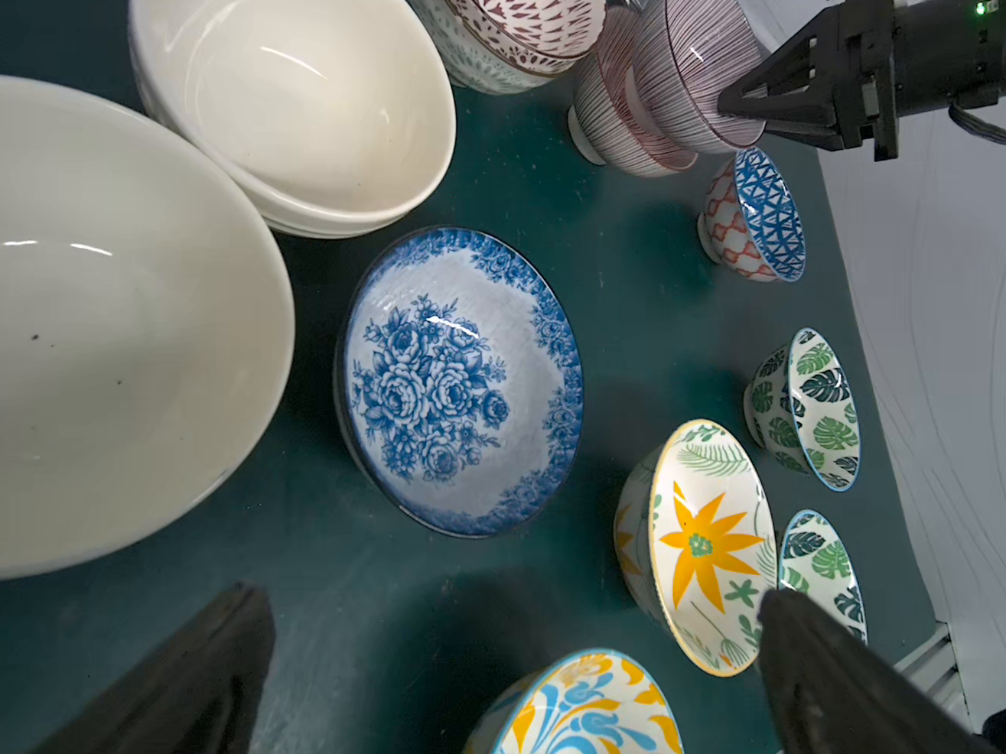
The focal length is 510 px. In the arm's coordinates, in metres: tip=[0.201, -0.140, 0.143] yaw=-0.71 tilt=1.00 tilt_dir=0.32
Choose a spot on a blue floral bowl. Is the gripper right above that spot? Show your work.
Blue floral bowl: pixel (459, 379)
Spot straight below the gripper: (293, 569)
Offset right in the image ≈ 0.065 m
Offset up in the image ≈ 0.077 m
Image right, in the arm's axes = (cos(yaw), sin(yaw)) = (cos(-0.71), sin(-0.71)) = (0.758, -0.652)
Image up, in the arm's axes = (-sin(yaw), cos(yaw)) = (0.652, 0.758)
Move = offset right × image right + offset up × image up = 0.065 × (0.758, -0.652) + 0.077 × (0.652, 0.758) = (0.099, 0.016) m
Goal = tip + move = (0.201, -0.140) + (0.099, 0.016) = (0.300, -0.124) m
Distance to move = √(0.099² + 0.016²) = 0.100 m
Lined up (within 0.02 m)? 0.100 ≥ 0.02, so no
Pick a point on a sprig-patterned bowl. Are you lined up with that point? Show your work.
Sprig-patterned bowl: pixel (694, 522)
Spot straight below the gripper: (293, 569)
Offset right in the image ≈ 0.245 m
Offset up in the image ≈ 0.016 m
Image right, in the arm's axes = (cos(yaw), sin(yaw)) = (cos(-0.71), sin(-0.71)) = (0.758, -0.652)
Image up, in the arm's axes = (-sin(yaw), cos(yaw)) = (0.652, 0.758)
Move = offset right × image right + offset up × image up = 0.245 × (0.758, -0.652) + 0.016 × (0.652, 0.758) = (0.196, -0.148) m
Goal = tip + move = (0.201, -0.140) + (0.196, -0.148) = (0.397, -0.288) m
Distance to move = √(0.196² + (-0.148)²) = 0.246 m
Lined up (within 0.02 m)? 0.246 ≥ 0.02, so no
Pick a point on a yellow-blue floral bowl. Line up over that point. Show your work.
Yellow-blue floral bowl: pixel (577, 732)
Spot straight below the gripper: (293, 569)
Offset right in the image ≈ 0.131 m
Offset up in the image ≈ -0.071 m
Image right, in the arm's axes = (cos(yaw), sin(yaw)) = (cos(-0.71), sin(-0.71)) = (0.758, -0.652)
Image up, in the arm's axes = (-sin(yaw), cos(yaw)) = (0.652, 0.758)
Move = offset right × image right + offset up × image up = 0.131 × (0.758, -0.652) + (-0.071) × (0.652, 0.758) = (0.053, -0.139) m
Goal = tip + move = (0.201, -0.140) + (0.053, -0.139) = (0.254, -0.279) m
Distance to move = √(0.053² + (-0.139)²) = 0.149 m
Lined up to begin with (within 0.02 m)? 0.149 ≥ 0.02, so no
